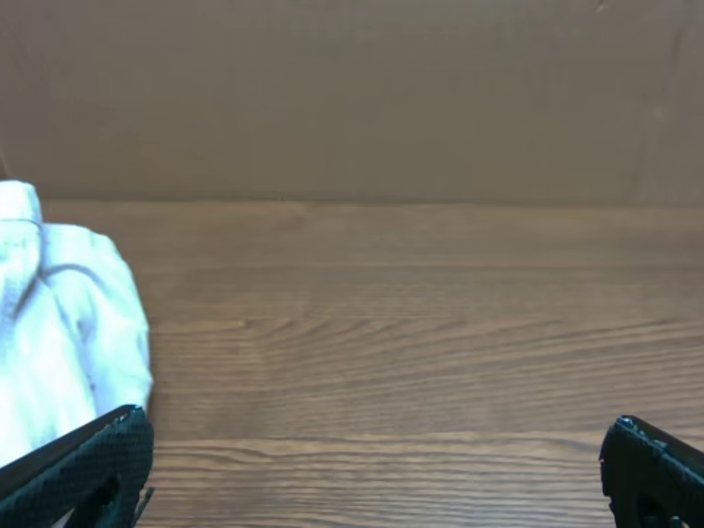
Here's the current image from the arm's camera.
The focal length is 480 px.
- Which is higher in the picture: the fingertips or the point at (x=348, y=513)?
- the fingertips
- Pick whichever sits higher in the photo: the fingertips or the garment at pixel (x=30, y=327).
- the garment at pixel (x=30, y=327)
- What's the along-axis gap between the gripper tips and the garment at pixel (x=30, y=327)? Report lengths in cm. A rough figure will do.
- 16 centimetres
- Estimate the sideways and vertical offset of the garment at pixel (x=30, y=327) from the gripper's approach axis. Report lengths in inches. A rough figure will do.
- left: 8 inches; down: 3 inches
